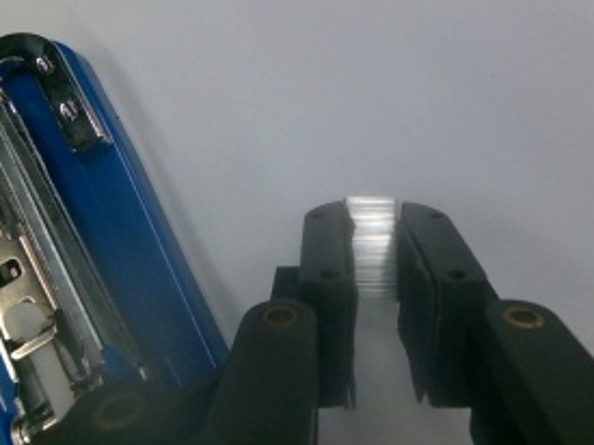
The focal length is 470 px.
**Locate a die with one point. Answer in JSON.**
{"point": null}

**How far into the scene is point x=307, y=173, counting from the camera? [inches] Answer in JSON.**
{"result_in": 5.2}

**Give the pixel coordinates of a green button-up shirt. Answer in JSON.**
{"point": null}

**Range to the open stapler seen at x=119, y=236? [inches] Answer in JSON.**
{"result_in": 4.8}

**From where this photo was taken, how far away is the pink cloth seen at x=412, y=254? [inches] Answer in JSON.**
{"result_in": null}

